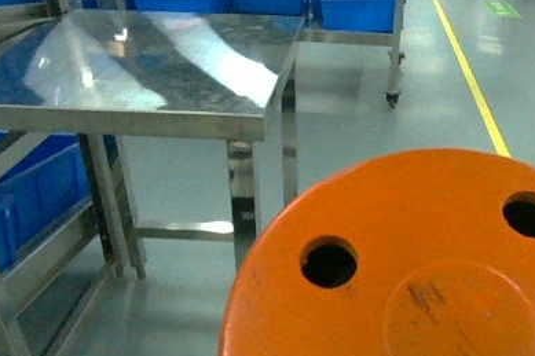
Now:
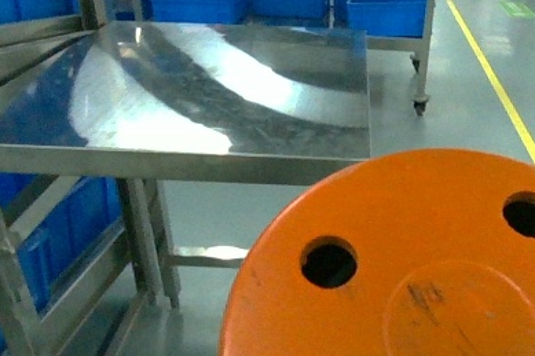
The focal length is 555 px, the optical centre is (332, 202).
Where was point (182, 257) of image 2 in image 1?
[147, 229]
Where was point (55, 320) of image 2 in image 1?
[21, 279]
